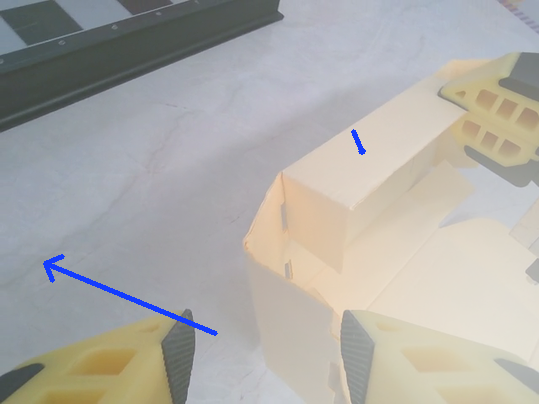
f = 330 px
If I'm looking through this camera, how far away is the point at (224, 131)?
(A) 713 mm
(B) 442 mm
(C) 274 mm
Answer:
(C)
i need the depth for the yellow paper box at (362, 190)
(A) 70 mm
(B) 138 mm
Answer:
(B)
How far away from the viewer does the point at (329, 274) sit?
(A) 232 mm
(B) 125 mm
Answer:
(A)
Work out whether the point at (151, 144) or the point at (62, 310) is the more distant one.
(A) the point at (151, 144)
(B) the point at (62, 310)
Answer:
(A)
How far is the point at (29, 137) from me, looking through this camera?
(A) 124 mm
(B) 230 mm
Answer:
(B)
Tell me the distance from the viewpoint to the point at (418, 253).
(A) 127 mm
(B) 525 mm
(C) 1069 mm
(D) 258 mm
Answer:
(D)
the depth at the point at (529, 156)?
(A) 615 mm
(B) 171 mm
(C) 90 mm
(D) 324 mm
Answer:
(B)
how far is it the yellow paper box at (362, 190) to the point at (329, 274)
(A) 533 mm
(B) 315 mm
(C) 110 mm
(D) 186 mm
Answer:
(C)
